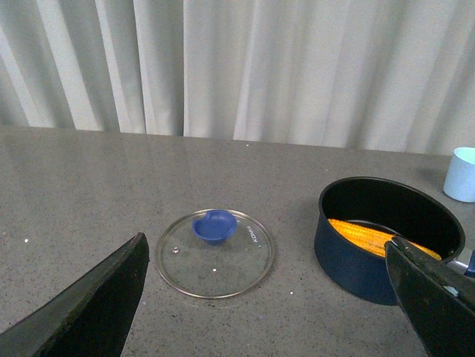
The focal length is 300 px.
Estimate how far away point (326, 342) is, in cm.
31.6
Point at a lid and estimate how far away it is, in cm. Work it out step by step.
Location: (215, 253)
Opposite edges: (156, 253), (274, 253)
Size in the image = 274 − 156 = 118 px
Physical size ≈ 16.6 cm
Distance = focal length × physical size / size in the image = 300 × 16.6 / 118 = 42.2 cm
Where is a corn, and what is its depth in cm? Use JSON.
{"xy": [369, 239], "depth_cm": 40.0}
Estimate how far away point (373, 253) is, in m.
0.315
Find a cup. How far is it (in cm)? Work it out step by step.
Location: (459, 186)
Opposite edges: (459, 147), (459, 200)
Size in the image = 200 − 147 = 53 px
Physical size ≈ 9.8 cm
Distance = focal length × physical size / size in the image = 300 × 9.8 / 53 = 55.5 cm
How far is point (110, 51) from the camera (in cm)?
64.2
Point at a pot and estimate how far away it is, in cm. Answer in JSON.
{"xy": [388, 206], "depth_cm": 44.8}
